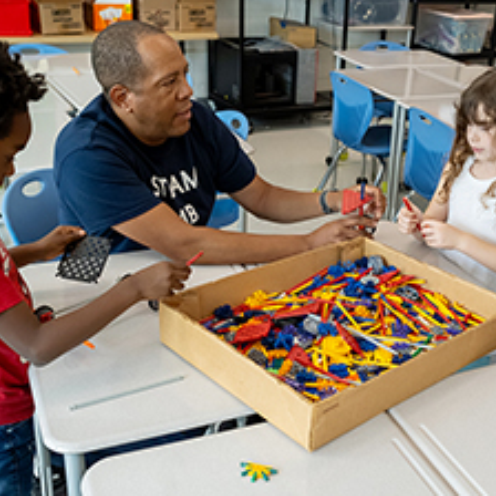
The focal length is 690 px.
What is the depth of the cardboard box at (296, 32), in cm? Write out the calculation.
Edge pixels: (269, 26), (316, 39)
True span ≈ 38.3 cm
Span in the image = √((316 - 269)² + (39 - 26)²) = 49 px
Distance from the camera = focal length × true span / span in the image = 690 × 38.3 / 49 = 539.3 cm
